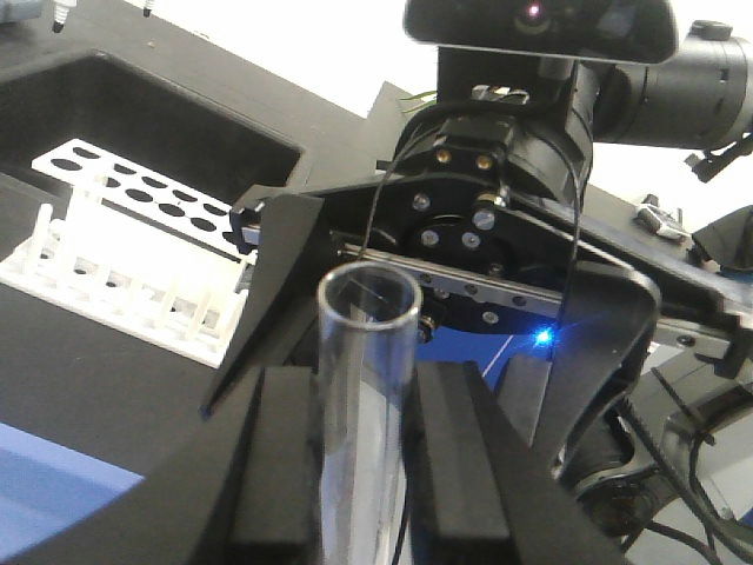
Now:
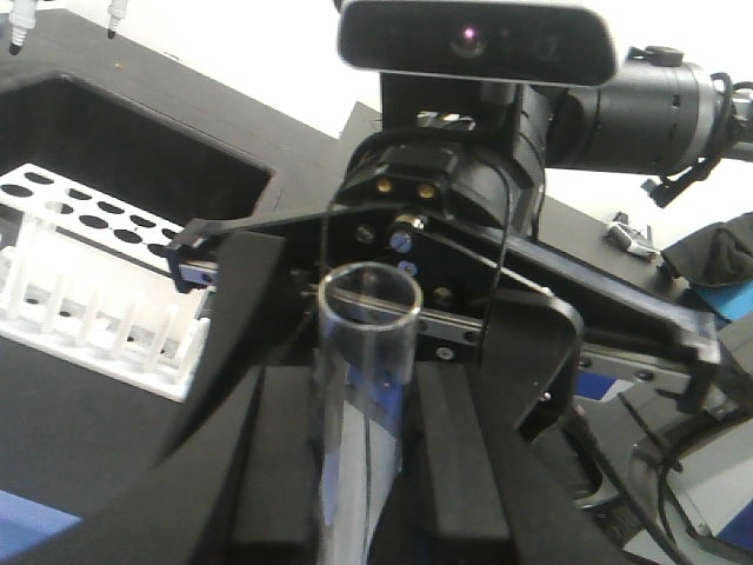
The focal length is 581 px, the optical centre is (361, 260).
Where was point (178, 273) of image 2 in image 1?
[240, 236]
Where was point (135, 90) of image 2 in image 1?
[169, 68]
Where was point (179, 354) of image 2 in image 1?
[220, 325]
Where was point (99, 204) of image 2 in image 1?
[143, 178]
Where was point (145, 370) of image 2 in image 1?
[187, 339]
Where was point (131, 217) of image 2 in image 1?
[173, 191]
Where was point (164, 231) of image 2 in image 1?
[205, 205]
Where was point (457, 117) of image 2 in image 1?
[507, 90]
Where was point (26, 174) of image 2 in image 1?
[74, 149]
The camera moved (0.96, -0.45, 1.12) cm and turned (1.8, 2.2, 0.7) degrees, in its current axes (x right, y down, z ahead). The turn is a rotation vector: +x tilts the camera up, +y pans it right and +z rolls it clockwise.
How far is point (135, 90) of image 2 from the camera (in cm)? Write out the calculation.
In image 1: (169, 68)
Lens distortion: small
With the camera's turn undone = (169, 68) rotated by (-1.8, -2.2, -0.7) degrees = (144, 88)
Disparity in x = 144 - 135 = 9 px, too small to triangulate
Depth ≈ 107.1 cm
